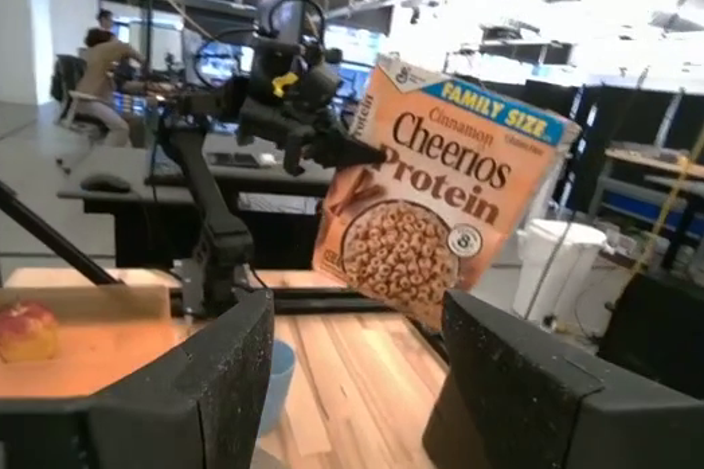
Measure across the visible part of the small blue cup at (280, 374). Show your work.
Actual size ~ 10.5 cm
Edges: (270, 430), (286, 344)
Size in pixels = sqrt((286 - 270)**2 + (430 - 344)**2) = 87 px
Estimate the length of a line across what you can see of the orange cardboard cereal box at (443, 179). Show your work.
Actual size ~ 28.8 cm
Edges: (392, 307), (481, 89)
Size in pixels = sqrt((481 - 392)**2 + (307 - 89)**2) = 235 px
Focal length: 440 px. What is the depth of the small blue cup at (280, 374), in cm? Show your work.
Distance from the camera = focal length * actual size / size in pixels = 440 * 10.5 / 87 = 53.1 cm
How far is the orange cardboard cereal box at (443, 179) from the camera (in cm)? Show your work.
Distance from the camera = focal length * actual size / size in pixels = 440 * 28.8 / 235 = 53.9 cm
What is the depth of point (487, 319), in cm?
8.7
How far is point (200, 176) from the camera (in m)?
0.78
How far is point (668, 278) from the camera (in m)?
2.15
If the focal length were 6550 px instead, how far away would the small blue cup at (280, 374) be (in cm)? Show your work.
Distance from the camera = focal length * actual size / size in pixels = 6550 * 10.5 / 87 = 790.5 cm
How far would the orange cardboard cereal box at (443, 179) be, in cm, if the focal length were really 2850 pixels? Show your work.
Distance from the camera = focal length * actual size / size in pixels = 2850 * 28.8 / 235 = 349.3 cm
